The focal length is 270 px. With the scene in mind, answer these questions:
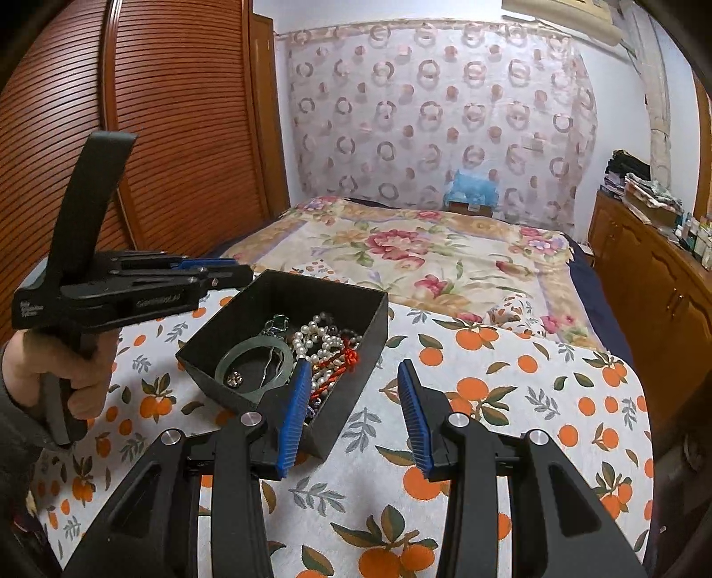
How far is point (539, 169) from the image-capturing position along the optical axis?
4.600 ft

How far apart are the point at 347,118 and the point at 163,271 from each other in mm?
2092

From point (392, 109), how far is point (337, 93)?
45.1cm

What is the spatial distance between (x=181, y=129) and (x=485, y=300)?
1.195 meters

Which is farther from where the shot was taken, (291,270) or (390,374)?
(291,270)

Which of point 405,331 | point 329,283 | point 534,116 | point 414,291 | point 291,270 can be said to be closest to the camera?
point 329,283

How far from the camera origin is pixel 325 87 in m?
1.622

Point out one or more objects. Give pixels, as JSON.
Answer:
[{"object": "pale green jade bangle", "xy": [254, 355]}]

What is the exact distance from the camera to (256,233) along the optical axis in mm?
1114

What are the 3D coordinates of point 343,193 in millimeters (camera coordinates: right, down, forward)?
(-93, -873, 2124)

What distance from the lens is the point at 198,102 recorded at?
729mm

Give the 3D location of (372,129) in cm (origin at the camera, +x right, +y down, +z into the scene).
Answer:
(12.8, -125.2, 173.4)

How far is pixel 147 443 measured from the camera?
0.166m

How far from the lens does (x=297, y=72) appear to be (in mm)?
1589

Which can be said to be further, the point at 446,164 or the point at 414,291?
the point at 446,164

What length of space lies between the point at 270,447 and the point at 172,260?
0.600 feet

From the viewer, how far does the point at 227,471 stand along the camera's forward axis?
0.051 meters

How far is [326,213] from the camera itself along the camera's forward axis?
4.286 feet
